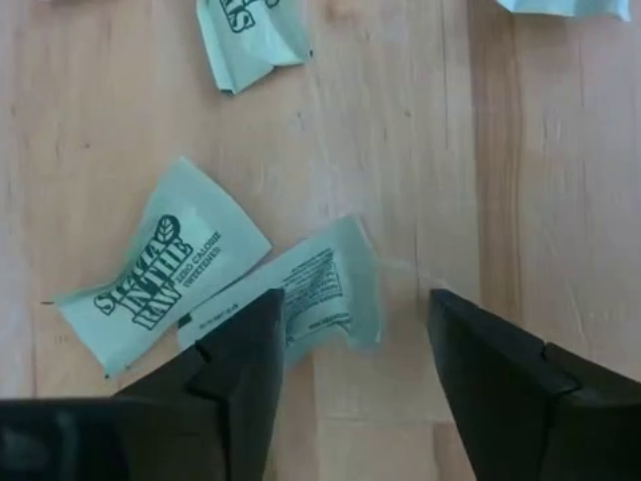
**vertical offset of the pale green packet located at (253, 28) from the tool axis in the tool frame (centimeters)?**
up: 6.7

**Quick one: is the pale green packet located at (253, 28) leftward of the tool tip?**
yes

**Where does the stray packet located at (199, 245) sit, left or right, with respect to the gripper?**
left

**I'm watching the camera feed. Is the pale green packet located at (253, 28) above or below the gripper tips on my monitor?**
above

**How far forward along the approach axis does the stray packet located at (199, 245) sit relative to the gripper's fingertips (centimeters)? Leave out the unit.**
1.5

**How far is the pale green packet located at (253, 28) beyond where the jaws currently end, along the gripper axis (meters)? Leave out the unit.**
0.030

